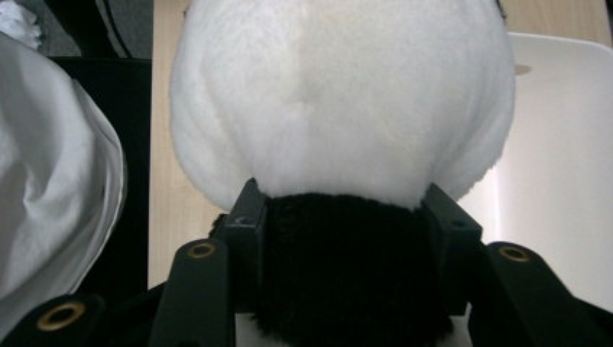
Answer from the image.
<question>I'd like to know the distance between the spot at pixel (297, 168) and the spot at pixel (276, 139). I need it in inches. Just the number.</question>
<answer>0.4</answer>
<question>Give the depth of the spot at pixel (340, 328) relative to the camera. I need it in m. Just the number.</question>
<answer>0.066</answer>
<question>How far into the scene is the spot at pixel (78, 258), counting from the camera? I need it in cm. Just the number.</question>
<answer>37.5</answer>
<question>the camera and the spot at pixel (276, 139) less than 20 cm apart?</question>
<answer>yes</answer>
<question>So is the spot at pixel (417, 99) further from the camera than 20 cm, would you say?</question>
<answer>no</answer>
